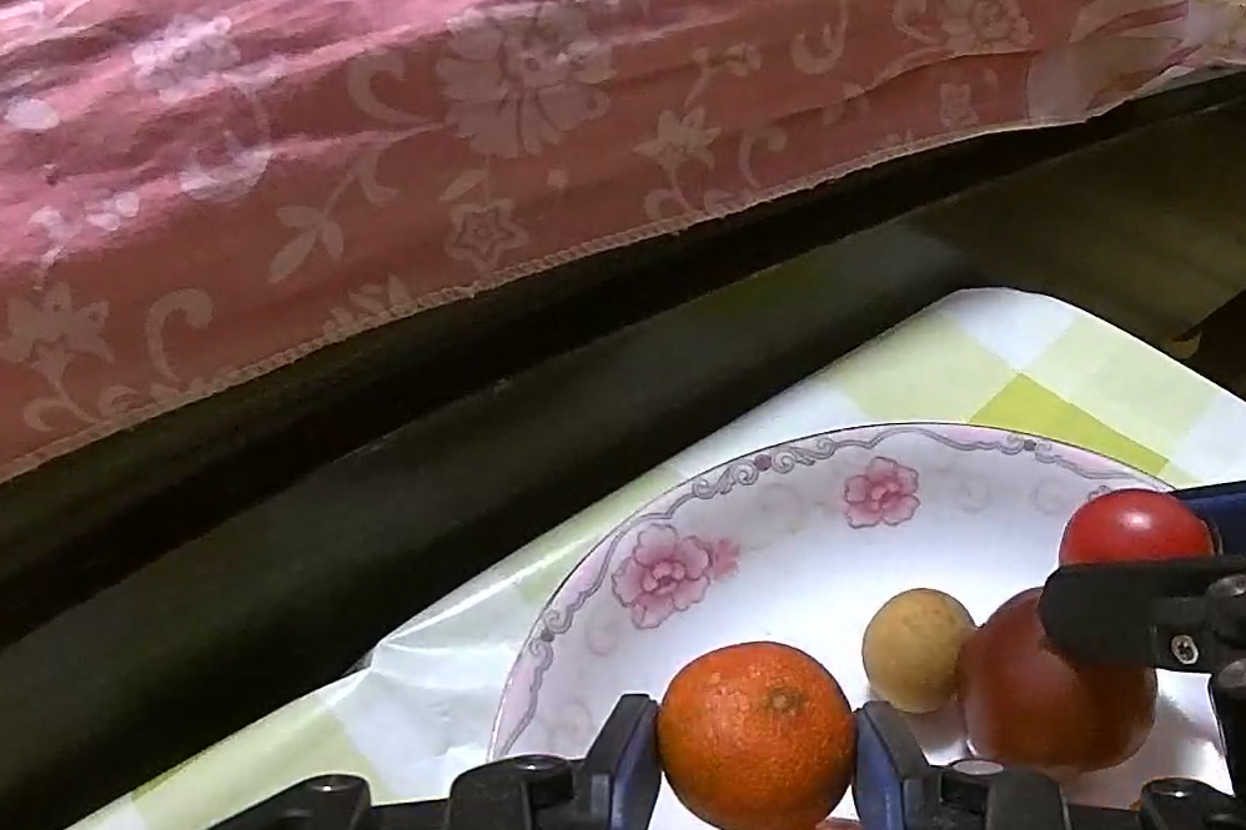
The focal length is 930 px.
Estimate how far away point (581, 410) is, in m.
0.238
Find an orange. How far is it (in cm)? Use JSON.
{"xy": [754, 737], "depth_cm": 13.6}
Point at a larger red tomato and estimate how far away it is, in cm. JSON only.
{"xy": [1051, 699], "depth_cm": 16.7}
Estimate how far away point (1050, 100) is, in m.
0.304
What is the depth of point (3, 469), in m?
0.151
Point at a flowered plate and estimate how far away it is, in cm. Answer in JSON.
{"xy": [752, 499], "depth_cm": 22.2}
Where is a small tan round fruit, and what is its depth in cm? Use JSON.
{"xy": [917, 649], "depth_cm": 19.2}
